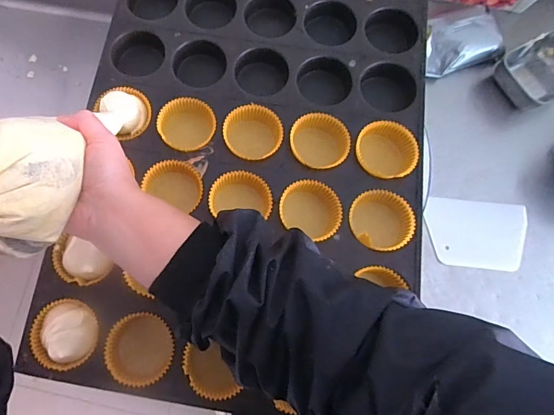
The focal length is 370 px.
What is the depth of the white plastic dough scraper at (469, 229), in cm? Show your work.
Endpoints: (423, 219), (527, 229)
True span ≈ 16.0 cm
Apparent span = √((527 - 423)² + (229 - 219)²) = 104 px
Depth = focal length · true span / apparent span = 370 · 16.0 / 104 = 56.9 cm
